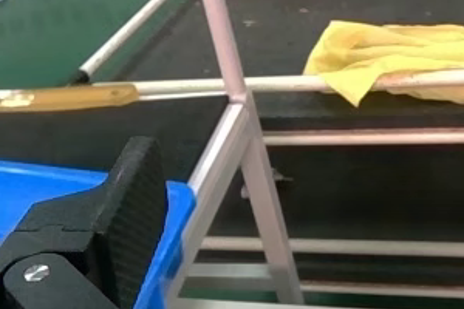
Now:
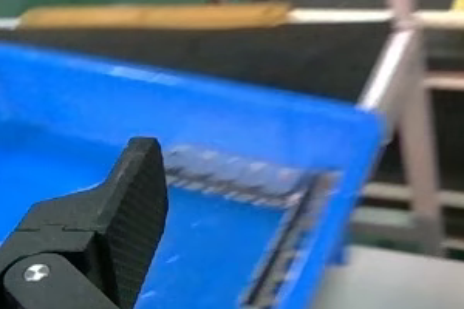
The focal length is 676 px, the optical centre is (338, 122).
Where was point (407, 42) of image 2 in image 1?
[239, 114]
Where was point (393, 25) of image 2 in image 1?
[230, 98]
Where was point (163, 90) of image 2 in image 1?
[3, 179]
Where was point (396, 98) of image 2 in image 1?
[229, 165]
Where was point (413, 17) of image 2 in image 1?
[251, 89]
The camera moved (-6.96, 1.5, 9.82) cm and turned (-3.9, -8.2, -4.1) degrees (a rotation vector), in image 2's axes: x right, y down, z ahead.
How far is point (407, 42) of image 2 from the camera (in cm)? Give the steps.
Same point in image 1: (239, 114)
Lens distortion: small
Without the rotation = (239, 114) rotated by (3.9, 8.2, 4.1) degrees = (339, 65)
Disparity in x = 339 − 407 = -68 px
Pixels from centre = 339 − 338 = 1 px
Depth = (focal length × move right − pixels from centre × move ahead) / disparity = (676 × (-6.96) − 1 × 9.82) / (-68) = (-4704.96 − 9.82) / (-68) = -4714.78 / (-68) = 69.3 cm
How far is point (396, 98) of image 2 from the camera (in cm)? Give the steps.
Same point in image 1: (229, 165)
Lens distortion: small
Without the rotation = (229, 165) rotated by (3.9, 8.2, 4.1) degrees = (326, 114)
Disparity in x = 326 − 396 = -70 px
Pixels from centre = 326 − 338 = -12 px
Depth = (focal length × move right − pixels from centre × move ahead) / disparity = (676 × (-6.96) − (-12) × 9.82) / (-70) = (-4704.96 − (-117.84)) / (-70) = -4587.12 / (-70) = 65.5 cm
